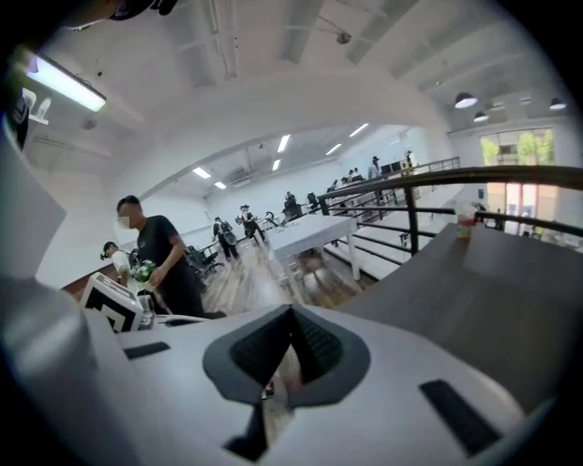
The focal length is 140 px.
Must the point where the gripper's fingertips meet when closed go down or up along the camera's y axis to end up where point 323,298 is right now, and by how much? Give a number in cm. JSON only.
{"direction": "down", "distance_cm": 62.0}

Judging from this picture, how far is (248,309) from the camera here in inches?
67.60

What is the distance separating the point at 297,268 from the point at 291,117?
8.268 ft

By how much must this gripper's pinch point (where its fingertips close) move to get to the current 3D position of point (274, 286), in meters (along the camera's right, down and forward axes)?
(-0.265, 0.680, 1.965)

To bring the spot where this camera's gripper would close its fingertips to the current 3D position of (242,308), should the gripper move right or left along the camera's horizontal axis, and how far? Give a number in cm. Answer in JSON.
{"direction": "left", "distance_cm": 68.8}

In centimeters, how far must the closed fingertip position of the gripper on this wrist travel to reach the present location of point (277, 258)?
108.9

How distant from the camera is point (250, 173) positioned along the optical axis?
5765 millimetres

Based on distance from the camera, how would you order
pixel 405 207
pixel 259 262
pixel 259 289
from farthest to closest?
pixel 259 262 > pixel 259 289 > pixel 405 207

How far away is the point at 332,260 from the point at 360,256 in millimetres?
497

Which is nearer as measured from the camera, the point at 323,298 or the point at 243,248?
the point at 323,298

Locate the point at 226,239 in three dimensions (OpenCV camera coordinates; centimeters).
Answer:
(-210.7, 2.8, 418.8)

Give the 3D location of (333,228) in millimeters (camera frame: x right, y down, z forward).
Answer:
(387, -93, 1258)

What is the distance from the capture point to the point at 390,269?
1.335m

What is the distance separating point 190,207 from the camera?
4.875m

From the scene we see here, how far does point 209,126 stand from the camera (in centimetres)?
153.7

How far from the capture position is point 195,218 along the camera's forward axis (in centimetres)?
498.6

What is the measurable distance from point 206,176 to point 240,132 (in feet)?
9.696

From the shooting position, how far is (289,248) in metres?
1.190

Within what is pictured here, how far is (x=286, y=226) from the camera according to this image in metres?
2.065

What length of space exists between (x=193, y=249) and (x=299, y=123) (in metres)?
4.288

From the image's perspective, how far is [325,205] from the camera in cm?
219.6

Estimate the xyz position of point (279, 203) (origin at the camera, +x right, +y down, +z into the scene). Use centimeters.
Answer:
(-59.7, -162.6, 620.2)

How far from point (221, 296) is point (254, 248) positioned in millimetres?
2659

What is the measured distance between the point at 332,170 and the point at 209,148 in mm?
5756

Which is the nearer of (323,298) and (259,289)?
(323,298)

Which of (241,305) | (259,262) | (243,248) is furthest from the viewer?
(243,248)

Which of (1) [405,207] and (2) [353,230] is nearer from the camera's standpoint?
(1) [405,207]
